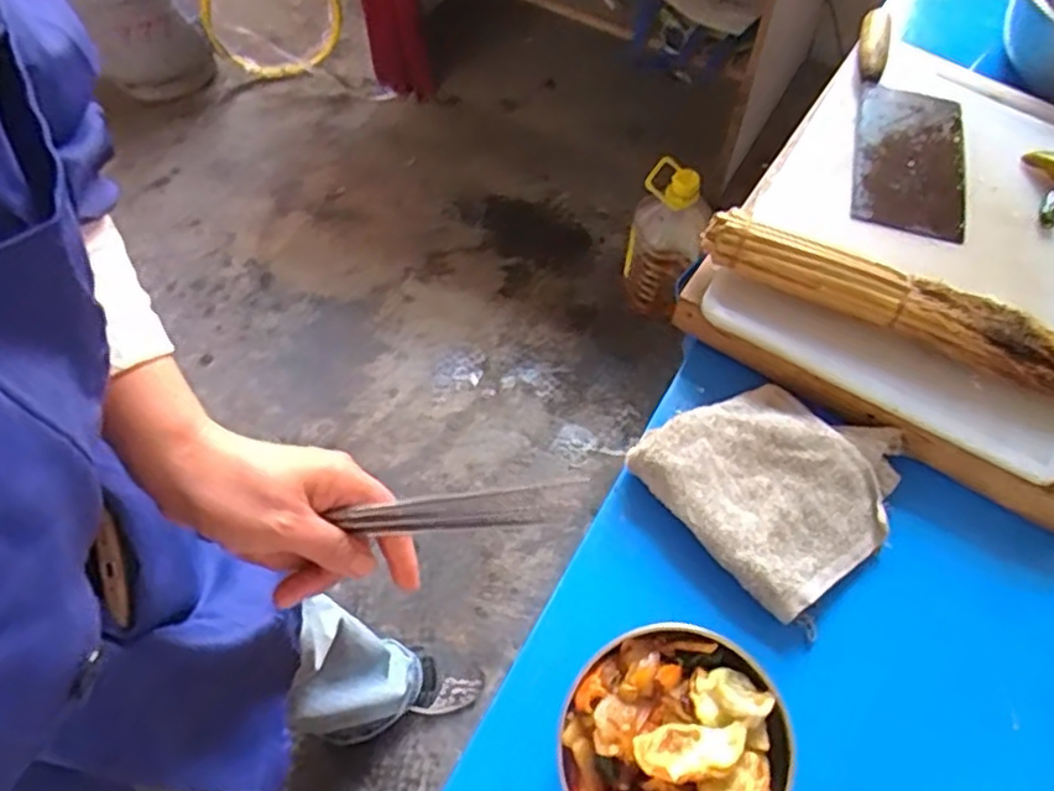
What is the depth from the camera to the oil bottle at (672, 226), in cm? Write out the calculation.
Edges: (686, 165), (644, 313)
Real span across the view ≈ 30.9 cm
Span in the image = √((686 - 644)² + (313 - 165)²) = 154 px
Focal length ≈ 760 px
Depth = focal length · real span / span in the image = 760 · 30.9 / 154 = 152.5 cm
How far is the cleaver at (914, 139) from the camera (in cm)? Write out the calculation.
Edges: (887, 9), (877, 226)
Real span across the view ≈ 21.7 cm
Span in the image = √((887 - 877)² + (226 - 9)²) = 217 px
Depth = focal length · real span / span in the image = 760 · 21.7 / 217 = 76.0 cm
